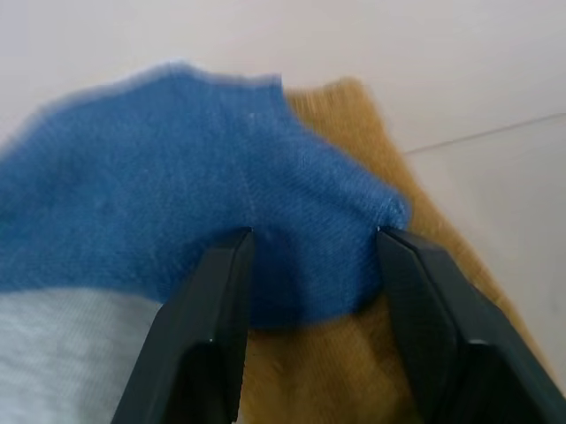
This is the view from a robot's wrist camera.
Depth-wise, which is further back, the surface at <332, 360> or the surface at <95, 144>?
The surface at <95, 144>.
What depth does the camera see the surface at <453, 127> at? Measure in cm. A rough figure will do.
12 cm.
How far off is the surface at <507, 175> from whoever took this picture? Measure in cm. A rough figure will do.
11 cm.
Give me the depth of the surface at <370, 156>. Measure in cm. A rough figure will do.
11 cm.
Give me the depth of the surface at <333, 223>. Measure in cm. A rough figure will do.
10 cm.
